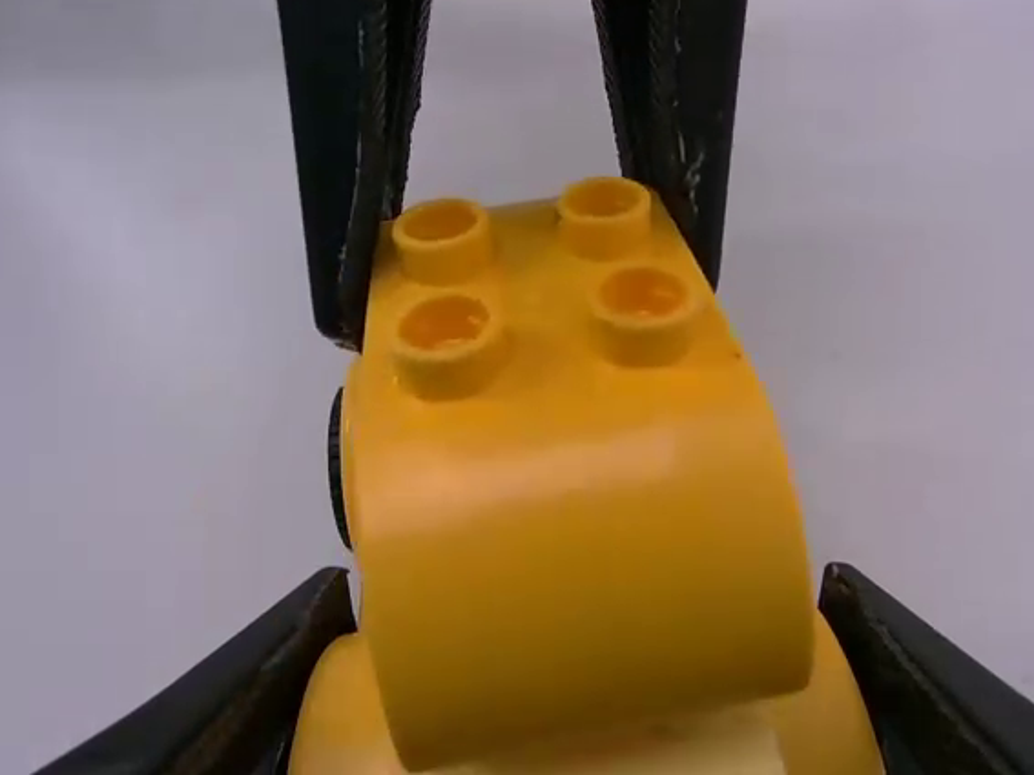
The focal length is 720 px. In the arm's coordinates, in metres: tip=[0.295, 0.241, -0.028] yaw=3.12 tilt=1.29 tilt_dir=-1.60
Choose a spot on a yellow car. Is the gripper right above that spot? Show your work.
Yellow car: at (564, 465)
Spot straight below the gripper: (591, 608)
Offset right in the image ≈ -0.003 m
Offset up in the image ≈ -0.012 m (measured in the arm's xy plane; from this camera angle, the point appears above the landing spot)
Image right, in the arm's axes = (cos(yaw), sin(yaw)) = (cos(3.12), sin(3.12)) = (-1.000, 0.022)
Image up, in the arm's axes = (-sin(yaw), cos(yaw)) = (-0.022, -1.000)
Move = offset right * image right + offset up * image up = -0.003 * (-1.000, 0.022) + (-0.012) * (-0.022, -1.000) = (0.003, 0.012) m
Goal = tip + move = (0.295, 0.241) + (0.003, 0.012) = (0.298, 0.253) m
Length of the move = sqrt(0.003^2 + 0.012^2) = 0.012 m
Lined up (within 0.02 m)? 0.012 < 0.02, so yes
